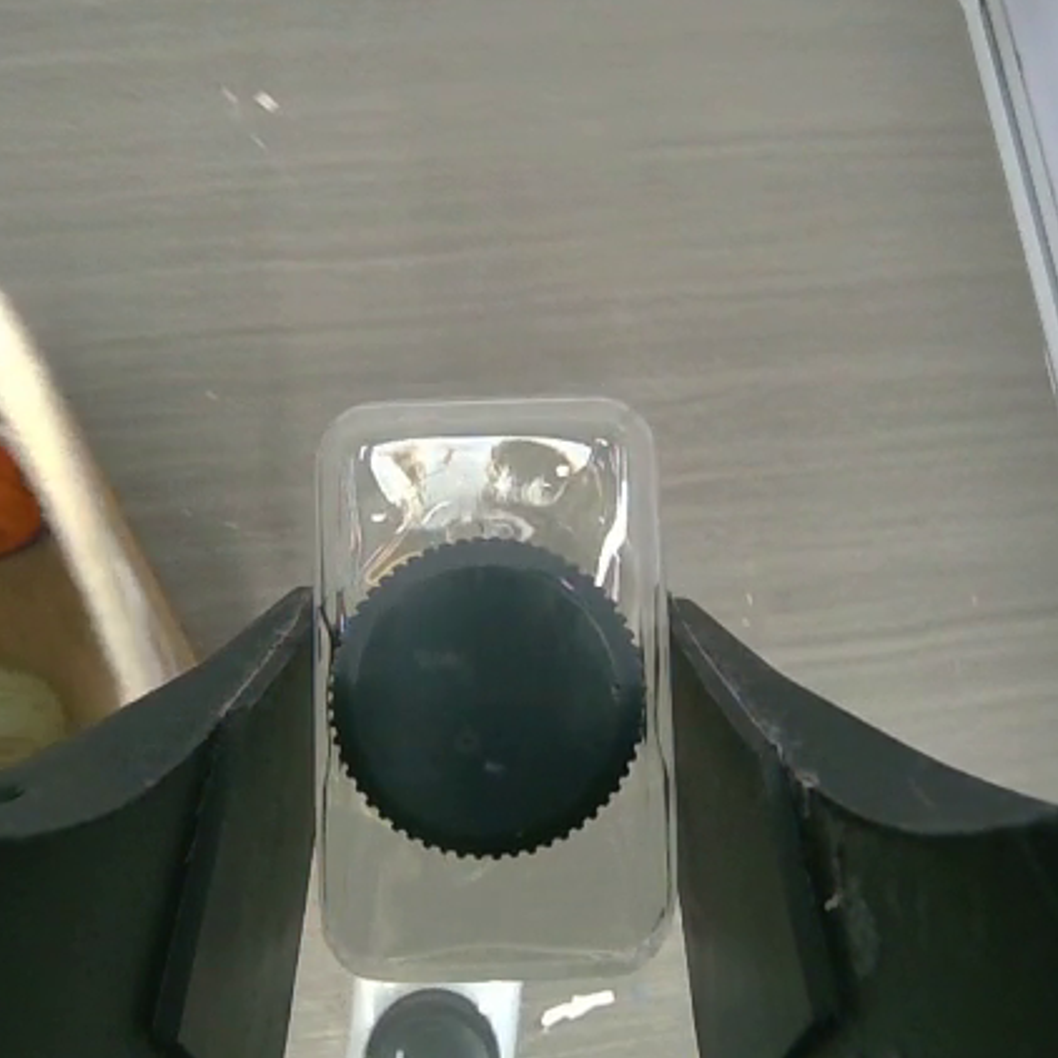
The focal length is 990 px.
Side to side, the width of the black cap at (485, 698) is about 34 millimeters.
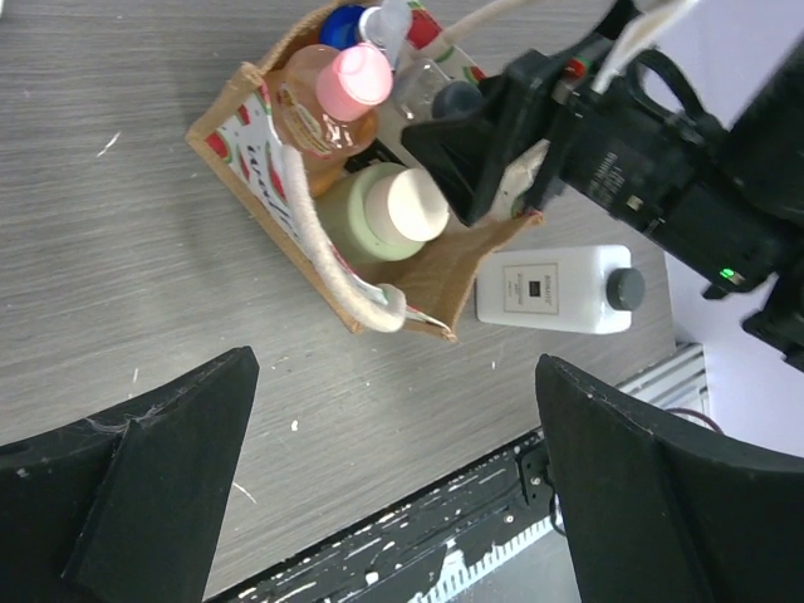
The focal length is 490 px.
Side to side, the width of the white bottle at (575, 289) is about 73 millimeters.
